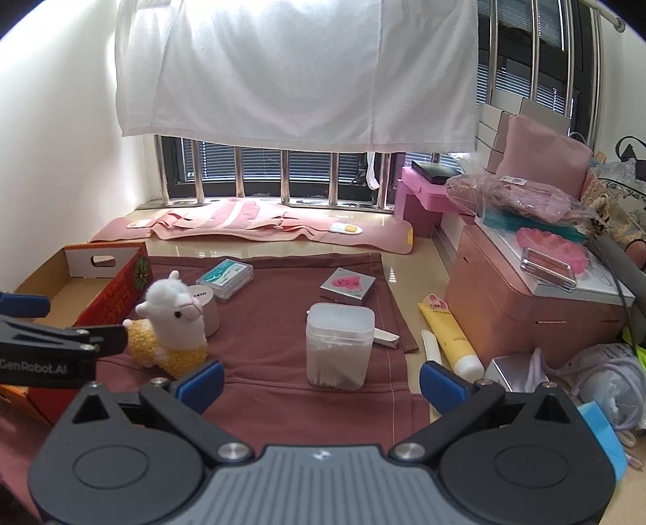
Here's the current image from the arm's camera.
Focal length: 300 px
Input: Which one is farther, camera-wise: the point at (353, 198) or the point at (73, 223)? Format: JSON
Output: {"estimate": "point at (353, 198)"}
Input: Would you say the point at (147, 66) sits under 100 centimeters away from the camera? Format: JSON
Output: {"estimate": true}
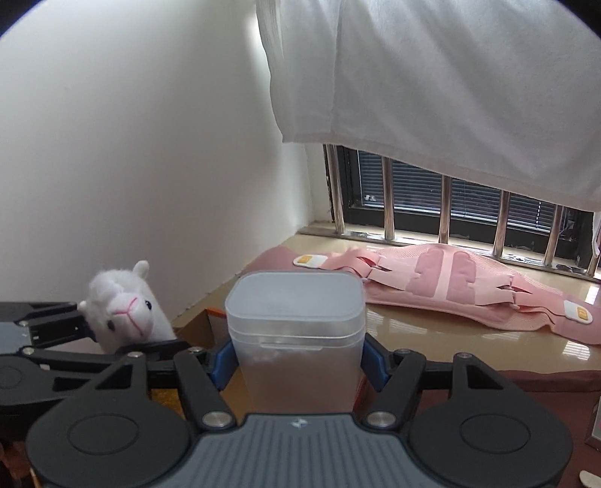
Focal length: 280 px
Input: Which one is farther, camera-wise: the point at (361, 300) or the point at (135, 177)? Format: JSON
Output: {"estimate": "point at (135, 177)"}
Input: Would you say the point at (329, 215) sits under 200 centimeters away from the camera? Format: JSON
Output: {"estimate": true}
